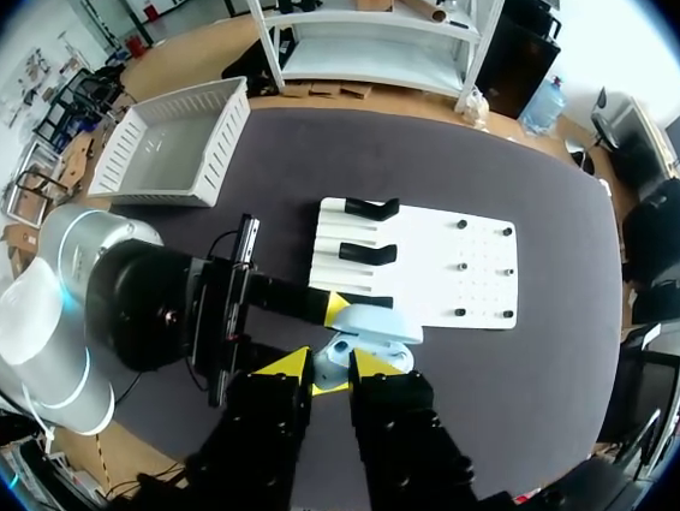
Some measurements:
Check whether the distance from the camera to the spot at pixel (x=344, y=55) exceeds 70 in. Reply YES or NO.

NO

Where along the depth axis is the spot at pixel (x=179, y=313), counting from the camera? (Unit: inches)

4.7 in

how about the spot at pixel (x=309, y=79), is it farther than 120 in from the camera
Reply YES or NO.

NO

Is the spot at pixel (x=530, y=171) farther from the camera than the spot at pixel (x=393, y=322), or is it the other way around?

The spot at pixel (x=530, y=171)

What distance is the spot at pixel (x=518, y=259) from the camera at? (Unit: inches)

12.5 in

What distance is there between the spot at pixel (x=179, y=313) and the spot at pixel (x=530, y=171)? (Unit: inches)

21.0 in

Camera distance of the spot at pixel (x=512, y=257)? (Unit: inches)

12.3 in

